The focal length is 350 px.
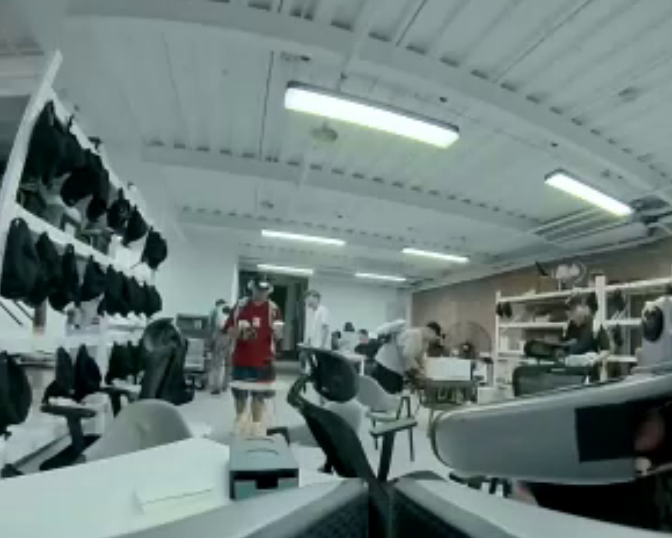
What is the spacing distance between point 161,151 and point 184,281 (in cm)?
196.6

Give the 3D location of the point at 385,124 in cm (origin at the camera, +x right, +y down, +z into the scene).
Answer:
(32.3, -99.0, 229.9)

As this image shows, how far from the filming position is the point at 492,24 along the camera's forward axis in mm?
1749

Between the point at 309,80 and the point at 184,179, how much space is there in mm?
2412

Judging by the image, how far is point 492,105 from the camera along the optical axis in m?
2.196

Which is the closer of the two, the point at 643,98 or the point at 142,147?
the point at 643,98

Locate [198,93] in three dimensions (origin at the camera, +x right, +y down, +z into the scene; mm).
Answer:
(-1135, -1435, 2692)

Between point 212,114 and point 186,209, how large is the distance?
216.4cm

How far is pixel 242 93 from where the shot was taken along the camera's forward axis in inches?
105.77

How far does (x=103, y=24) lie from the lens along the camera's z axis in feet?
6.173

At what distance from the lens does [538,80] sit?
81.81 inches

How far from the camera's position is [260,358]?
2.951 metres

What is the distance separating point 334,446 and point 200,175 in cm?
379.2

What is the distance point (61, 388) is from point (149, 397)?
38.7 centimetres

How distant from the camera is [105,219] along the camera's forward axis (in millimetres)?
1884

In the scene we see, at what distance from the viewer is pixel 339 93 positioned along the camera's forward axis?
2118 millimetres

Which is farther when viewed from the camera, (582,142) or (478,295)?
(478,295)

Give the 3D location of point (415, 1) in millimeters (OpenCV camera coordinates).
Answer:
(408, -1511, 1701)

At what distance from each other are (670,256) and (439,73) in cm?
356.7

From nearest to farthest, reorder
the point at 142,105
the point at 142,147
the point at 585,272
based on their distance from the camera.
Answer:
the point at 142,105, the point at 142,147, the point at 585,272

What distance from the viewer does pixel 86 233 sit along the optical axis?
6.260ft

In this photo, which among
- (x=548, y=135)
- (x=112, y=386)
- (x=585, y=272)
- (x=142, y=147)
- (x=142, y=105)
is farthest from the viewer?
(x=585, y=272)

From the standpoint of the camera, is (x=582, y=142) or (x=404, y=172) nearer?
(x=582, y=142)
